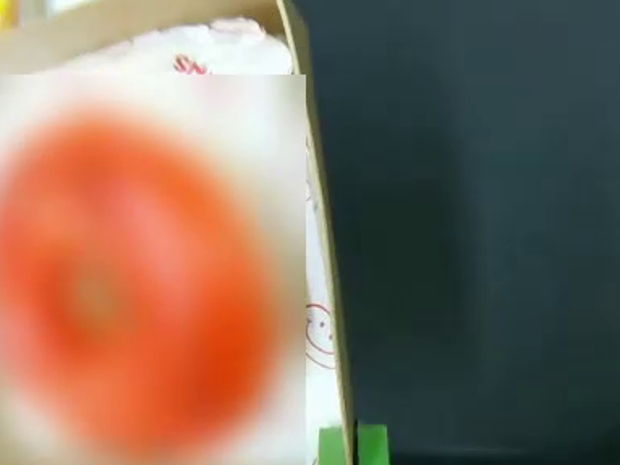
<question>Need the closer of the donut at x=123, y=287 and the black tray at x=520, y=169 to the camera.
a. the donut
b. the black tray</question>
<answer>a. the donut</answer>
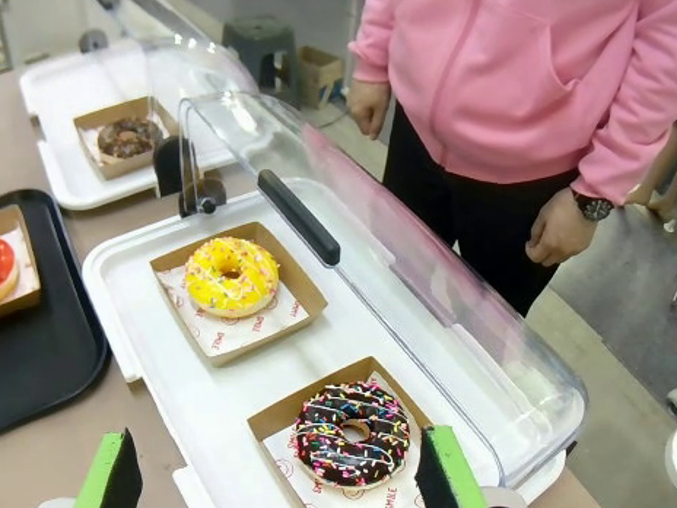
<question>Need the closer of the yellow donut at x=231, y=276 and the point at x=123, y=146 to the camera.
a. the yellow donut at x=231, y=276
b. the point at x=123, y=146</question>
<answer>a. the yellow donut at x=231, y=276</answer>
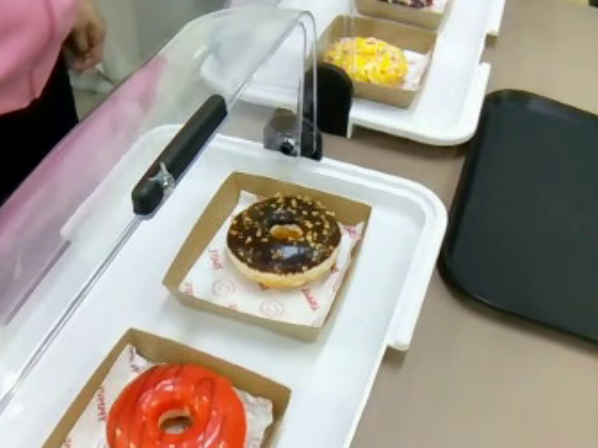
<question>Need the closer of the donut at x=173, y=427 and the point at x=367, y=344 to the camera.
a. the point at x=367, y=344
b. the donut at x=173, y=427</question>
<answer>b. the donut at x=173, y=427</answer>
